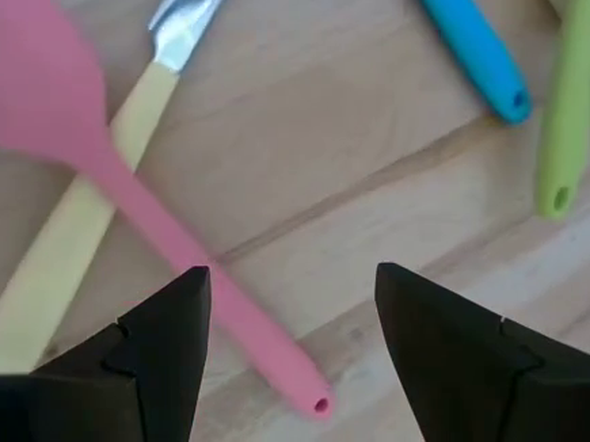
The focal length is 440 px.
tool tip to the pink spatula at (15, 103), in tool frame
[cm] Just the number. Positive means right and down and forward.
[-7.5, -4.0, 2.7]
how far left or right do the fingers have to go to be in line with the cream-handled knife at (72, 232)
[cm] Just the number. Use signs: + is right.
-6.7
How much more must the gripper move forward for its fingers to be level with the cream-handled knife at (72, 232) in cm? Just the number.
3.4
